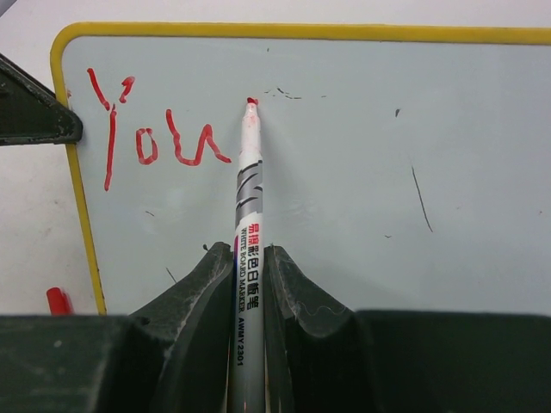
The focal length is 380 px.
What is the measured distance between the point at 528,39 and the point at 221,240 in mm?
156

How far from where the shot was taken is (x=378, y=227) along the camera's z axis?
18.0 centimetres

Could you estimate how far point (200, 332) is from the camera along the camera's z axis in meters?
0.06

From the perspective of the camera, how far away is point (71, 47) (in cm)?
17.0

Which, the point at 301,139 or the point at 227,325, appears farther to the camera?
the point at 301,139

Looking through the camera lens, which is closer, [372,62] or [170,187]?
[372,62]

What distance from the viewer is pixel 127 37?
0.538ft

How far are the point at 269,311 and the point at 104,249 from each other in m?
0.16

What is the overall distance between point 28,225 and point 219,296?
340 mm

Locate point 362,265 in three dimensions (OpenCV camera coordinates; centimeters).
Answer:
(4.3, 3.0, 19.0)

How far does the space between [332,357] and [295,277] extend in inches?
2.50

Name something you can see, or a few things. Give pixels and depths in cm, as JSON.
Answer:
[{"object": "small rectangular whiteboard", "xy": [410, 129], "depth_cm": 15.8}, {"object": "white marker", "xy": [248, 172], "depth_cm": 14.1}]

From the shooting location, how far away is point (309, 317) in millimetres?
76

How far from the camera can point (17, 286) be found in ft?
1.04

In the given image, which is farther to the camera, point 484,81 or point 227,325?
point 484,81

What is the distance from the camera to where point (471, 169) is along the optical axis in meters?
0.16

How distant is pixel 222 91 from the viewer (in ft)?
0.54

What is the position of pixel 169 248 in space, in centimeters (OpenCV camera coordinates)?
(-6.0, 2.4, 20.9)
